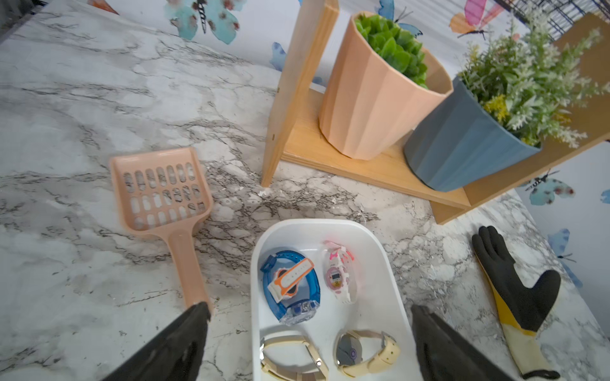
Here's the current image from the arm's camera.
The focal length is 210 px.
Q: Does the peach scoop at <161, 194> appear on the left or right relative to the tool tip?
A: left
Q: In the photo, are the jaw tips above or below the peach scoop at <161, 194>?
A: below
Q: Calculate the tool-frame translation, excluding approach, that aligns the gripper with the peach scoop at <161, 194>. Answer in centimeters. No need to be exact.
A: 18 cm left / 3 cm down
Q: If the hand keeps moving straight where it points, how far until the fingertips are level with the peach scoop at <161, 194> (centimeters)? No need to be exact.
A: 17 cm
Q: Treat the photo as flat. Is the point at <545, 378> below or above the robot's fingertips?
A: below
